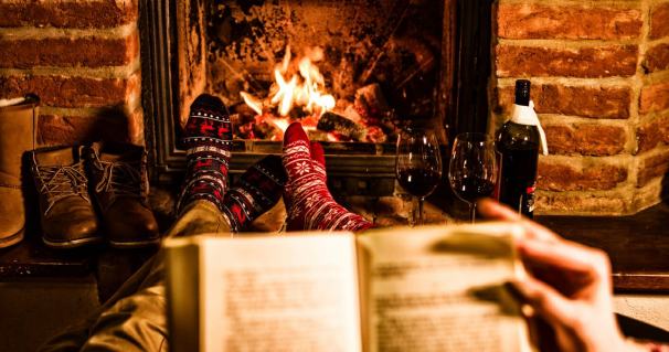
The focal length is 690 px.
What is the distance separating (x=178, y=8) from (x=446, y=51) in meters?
0.65

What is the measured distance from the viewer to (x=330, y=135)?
1746 millimetres

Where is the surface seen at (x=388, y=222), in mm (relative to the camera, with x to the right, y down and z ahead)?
(122, 106, 1583)

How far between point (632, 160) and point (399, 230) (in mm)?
1157

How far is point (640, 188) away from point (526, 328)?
114 centimetres

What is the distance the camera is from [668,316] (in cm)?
139

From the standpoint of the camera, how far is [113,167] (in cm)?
148

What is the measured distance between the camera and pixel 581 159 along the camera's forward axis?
5.00 ft

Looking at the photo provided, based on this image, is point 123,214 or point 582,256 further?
point 123,214

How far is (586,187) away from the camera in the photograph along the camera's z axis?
1538 millimetres

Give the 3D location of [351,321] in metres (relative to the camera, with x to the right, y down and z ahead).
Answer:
(0.01, 0.12, 0.55)

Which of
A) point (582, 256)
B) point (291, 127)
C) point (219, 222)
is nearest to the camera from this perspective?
point (582, 256)

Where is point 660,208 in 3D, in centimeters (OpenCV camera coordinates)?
(75, 7, 160)

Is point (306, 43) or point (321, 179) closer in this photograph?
point (321, 179)

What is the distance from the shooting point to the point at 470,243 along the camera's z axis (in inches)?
21.2

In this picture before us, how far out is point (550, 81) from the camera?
1.48m

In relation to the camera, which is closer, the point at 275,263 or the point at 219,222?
the point at 275,263

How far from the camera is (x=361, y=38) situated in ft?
6.04

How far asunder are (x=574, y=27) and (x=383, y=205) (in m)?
0.58

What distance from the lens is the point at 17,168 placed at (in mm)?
1464

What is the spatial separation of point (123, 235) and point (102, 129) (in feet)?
0.97

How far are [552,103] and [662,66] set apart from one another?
0.25 m

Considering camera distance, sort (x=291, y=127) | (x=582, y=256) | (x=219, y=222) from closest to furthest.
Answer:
1. (x=582, y=256)
2. (x=219, y=222)
3. (x=291, y=127)
